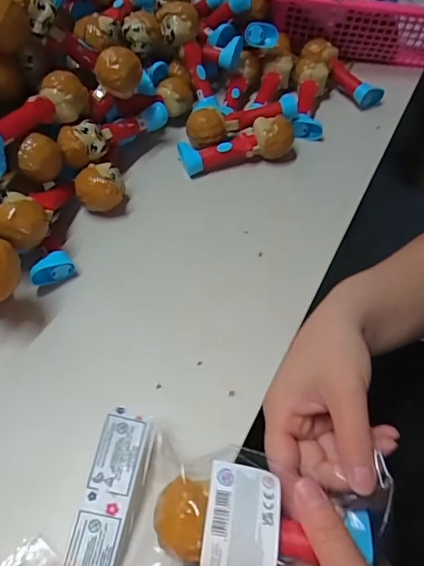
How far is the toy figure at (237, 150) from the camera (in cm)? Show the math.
Edge pixels: (178, 156), (293, 134)
Real span: about 12.6 cm
Apparent span = sqrt((293 - 178)^2 + (156 - 134)^2) = 117 px
Focal length: about 450 px
Depth = focal length * real span / apparent span = 450 * 12.6 / 117 = 48.5 cm
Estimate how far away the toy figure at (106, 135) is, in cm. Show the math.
Edge pixels: (61, 151), (168, 116)
Real span: about 11.4 cm
Apparent span = sqrt((168 - 61)^2 + (151 - 116)^2) = 113 px
Depth = focal length * real span / apparent span = 450 * 11.4 / 113 = 45.4 cm
